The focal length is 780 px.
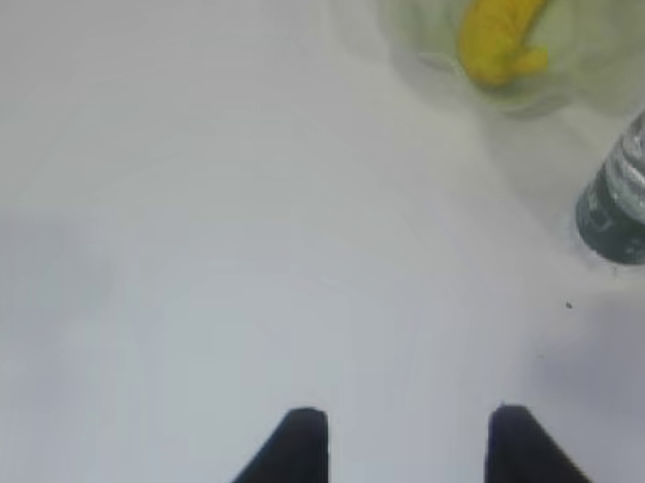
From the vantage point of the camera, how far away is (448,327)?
0.46 meters

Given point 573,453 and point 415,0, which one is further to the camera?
point 415,0

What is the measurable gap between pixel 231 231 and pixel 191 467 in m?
0.14

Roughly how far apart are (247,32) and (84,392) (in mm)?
251

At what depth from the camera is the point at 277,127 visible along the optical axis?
507mm

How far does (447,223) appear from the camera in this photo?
0.48 metres

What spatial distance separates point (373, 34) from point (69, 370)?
0.933ft

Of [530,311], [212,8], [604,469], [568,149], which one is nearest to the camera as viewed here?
[604,469]

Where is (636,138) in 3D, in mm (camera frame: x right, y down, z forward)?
(151, -50, 369)

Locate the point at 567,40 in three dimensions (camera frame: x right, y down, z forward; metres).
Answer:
(0.167, -0.137, 0.529)

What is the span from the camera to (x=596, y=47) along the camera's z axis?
0.52 meters

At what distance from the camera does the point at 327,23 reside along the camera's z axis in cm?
53.5

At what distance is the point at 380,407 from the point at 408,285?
7.4cm

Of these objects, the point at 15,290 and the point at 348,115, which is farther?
the point at 348,115

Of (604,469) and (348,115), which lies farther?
(348,115)

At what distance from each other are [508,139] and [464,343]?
139 mm

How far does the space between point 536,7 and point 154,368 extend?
33.0 cm

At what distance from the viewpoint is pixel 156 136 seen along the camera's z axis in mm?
504

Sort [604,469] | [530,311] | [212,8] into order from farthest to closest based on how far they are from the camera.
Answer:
[212,8]
[530,311]
[604,469]

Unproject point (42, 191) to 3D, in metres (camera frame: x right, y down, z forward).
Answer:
(-0.166, -0.030, 0.490)

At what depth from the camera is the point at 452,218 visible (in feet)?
1.58

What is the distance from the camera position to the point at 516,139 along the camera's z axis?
50.2 centimetres

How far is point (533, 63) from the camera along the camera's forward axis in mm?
429
